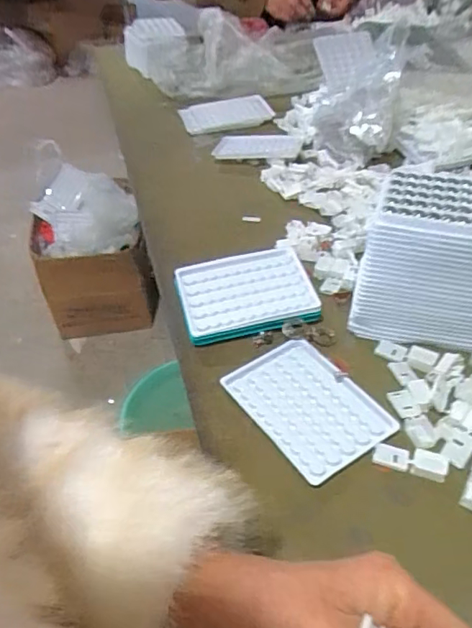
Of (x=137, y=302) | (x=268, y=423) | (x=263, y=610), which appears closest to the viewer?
(x=263, y=610)

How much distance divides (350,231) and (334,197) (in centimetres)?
10.2

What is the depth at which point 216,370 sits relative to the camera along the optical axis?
1.550 ft

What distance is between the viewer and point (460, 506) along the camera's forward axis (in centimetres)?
36.4

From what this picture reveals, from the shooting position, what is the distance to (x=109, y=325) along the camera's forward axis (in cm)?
148.1

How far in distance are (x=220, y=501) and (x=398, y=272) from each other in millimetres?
280

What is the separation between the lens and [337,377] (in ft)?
1.49

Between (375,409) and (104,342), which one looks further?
(104,342)

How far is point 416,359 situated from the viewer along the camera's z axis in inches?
18.42

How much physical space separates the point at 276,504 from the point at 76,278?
3.622 ft

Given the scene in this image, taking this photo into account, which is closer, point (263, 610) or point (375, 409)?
point (263, 610)

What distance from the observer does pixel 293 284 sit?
52.3cm

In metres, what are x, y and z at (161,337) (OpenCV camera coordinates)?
(-0.212, 0.068, 1.453)

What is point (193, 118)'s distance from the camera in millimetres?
875

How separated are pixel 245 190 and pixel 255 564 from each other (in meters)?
0.65

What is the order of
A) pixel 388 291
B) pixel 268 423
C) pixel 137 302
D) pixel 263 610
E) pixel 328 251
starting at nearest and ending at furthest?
pixel 263 610 → pixel 268 423 → pixel 388 291 → pixel 328 251 → pixel 137 302

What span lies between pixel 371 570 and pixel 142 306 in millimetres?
1267

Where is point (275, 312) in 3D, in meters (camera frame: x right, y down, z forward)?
(0.039, 0.000, 0.501)

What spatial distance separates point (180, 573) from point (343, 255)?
0.42 m

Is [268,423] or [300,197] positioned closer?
[268,423]

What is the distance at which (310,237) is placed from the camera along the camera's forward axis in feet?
1.99

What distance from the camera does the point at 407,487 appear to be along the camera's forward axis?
37.7cm

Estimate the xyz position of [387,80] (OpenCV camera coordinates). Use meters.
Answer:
(0.199, -0.305, 0.697)
